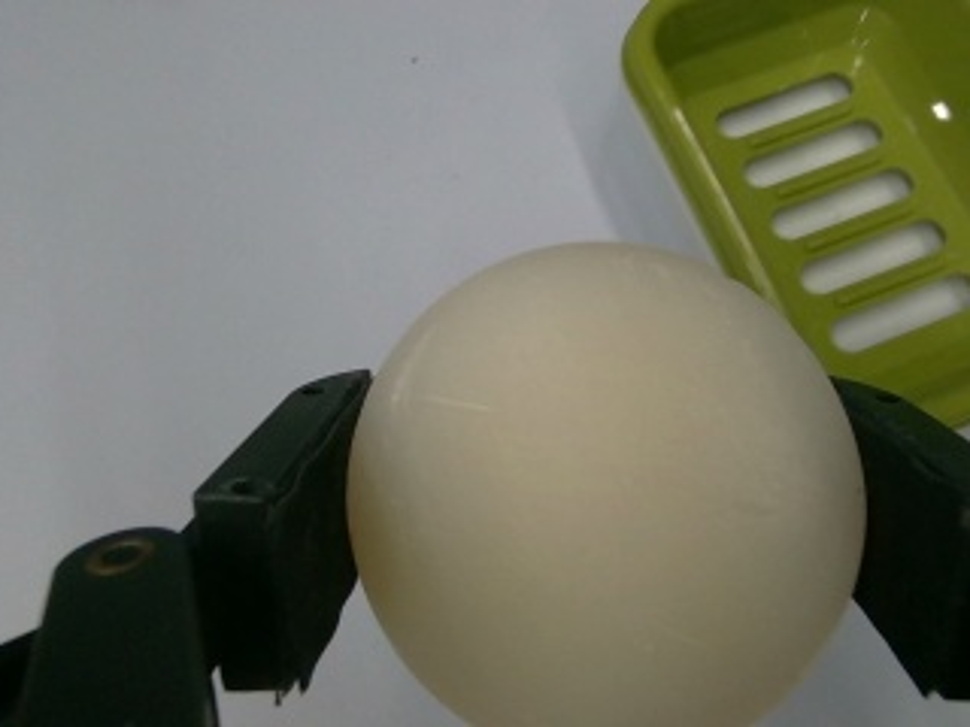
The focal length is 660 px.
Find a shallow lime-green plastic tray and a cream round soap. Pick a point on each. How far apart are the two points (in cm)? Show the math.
Shallow lime-green plastic tray: at (965, 295), depth ≈ 17.3 cm
Cream round soap: at (607, 480), depth ≈ 7.2 cm
Offset in the image plane ≈ 11.2 cm
Depth offset = 17.3 - 7.2 = 10.1 cm
Straight-line distance = √(offset in the image plane² + depth offset²) = √(11.2² + 10.1²) = 15.1 cm
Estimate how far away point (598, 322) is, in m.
0.08
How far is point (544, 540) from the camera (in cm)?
7.2
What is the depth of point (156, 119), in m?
0.21
